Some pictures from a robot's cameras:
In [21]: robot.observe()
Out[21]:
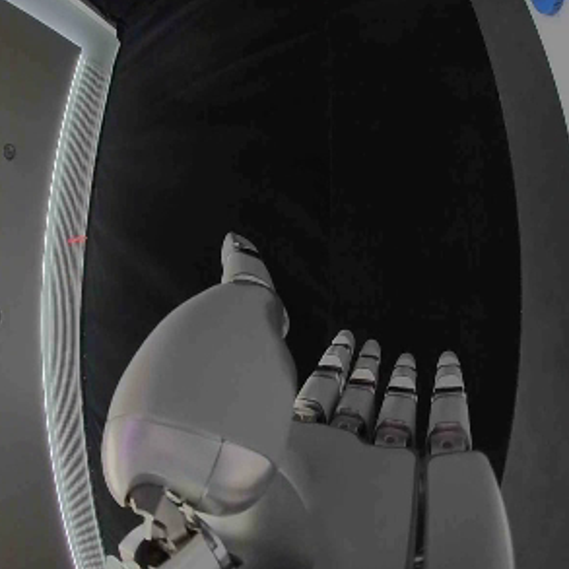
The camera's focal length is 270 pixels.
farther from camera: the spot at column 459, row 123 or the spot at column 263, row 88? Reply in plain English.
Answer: The spot at column 263, row 88 is further.
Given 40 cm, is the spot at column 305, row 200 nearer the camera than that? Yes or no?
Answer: no
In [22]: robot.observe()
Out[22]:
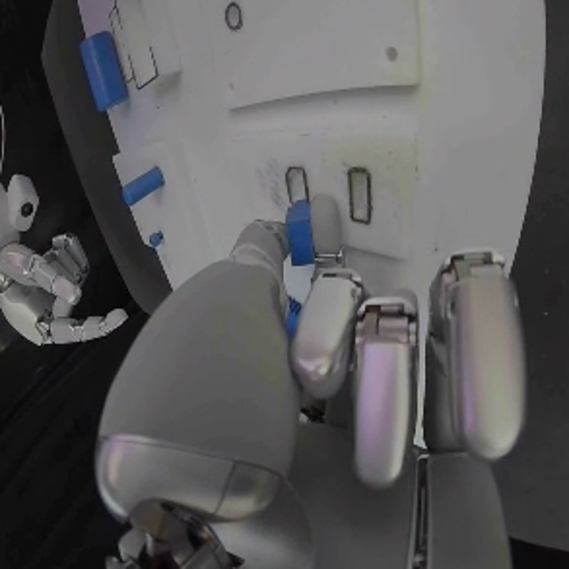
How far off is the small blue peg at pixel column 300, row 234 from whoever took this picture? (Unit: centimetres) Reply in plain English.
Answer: That's 12.4 cm.
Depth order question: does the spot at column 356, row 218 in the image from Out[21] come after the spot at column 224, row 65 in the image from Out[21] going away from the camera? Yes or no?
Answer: no
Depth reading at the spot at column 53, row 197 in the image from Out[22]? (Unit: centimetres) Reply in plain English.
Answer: That's 71.1 cm.
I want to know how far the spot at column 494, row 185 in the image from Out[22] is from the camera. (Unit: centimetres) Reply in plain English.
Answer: The camera is 8.7 cm from the spot at column 494, row 185 in the image from Out[22].
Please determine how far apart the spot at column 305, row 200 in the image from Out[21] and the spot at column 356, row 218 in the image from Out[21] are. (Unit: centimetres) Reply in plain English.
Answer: Best guess: 12.9 cm.
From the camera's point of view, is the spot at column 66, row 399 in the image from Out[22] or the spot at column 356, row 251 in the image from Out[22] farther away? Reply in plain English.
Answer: It would be the spot at column 66, row 399 in the image from Out[22].
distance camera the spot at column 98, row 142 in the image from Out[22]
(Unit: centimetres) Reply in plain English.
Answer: The spot at column 98, row 142 in the image from Out[22] sits about 32.0 cm away.
